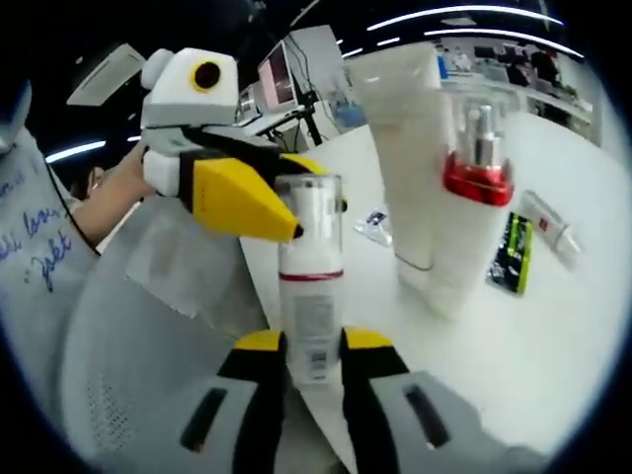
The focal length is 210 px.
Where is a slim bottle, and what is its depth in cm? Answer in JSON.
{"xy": [310, 296], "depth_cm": 8.8}
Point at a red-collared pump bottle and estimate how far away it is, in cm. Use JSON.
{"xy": [476, 212], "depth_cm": 7.2}
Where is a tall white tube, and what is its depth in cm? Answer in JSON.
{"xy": [407, 163], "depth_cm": 10.4}
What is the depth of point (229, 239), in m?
0.36
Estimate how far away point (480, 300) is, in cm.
13.4
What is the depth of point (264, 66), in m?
0.60
